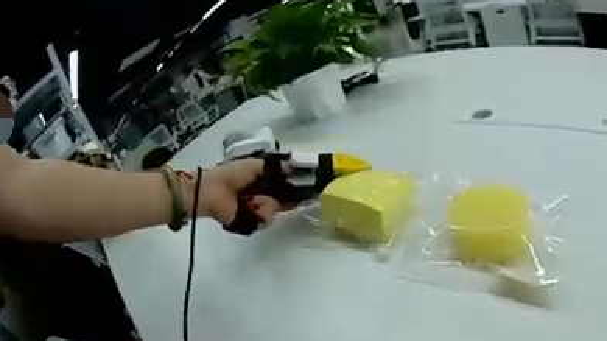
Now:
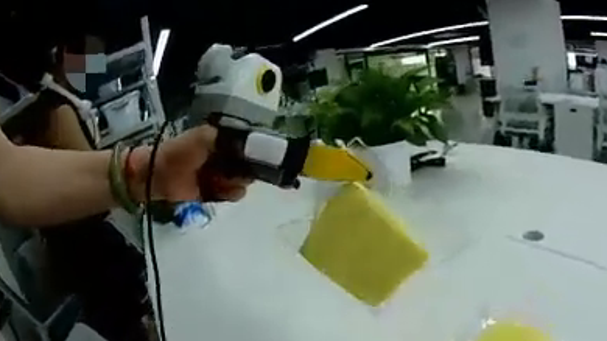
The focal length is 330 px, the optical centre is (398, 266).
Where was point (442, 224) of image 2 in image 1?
[386, 127]
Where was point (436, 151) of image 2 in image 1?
[366, 71]
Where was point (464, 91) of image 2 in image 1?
[386, 21]
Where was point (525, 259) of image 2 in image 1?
[477, 134]
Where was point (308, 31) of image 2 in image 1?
[216, 5]
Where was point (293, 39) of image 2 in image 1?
[203, 17]
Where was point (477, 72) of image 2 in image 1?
[395, 0]
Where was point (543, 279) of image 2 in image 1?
[502, 147]
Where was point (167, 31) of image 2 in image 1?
[75, 52]
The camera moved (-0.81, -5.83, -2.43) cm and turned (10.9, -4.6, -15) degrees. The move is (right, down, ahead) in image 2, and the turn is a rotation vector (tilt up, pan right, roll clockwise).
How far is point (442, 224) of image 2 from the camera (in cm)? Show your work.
Match in image 1: (386, 127)
Lens distortion: too large to triangulate
Estimated depth ≈ 65.3 cm
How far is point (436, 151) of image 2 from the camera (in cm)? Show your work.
Match in image 1: (366, 71)
Lens distortion: too large to triangulate
Estimated depth ≈ 108.4 cm
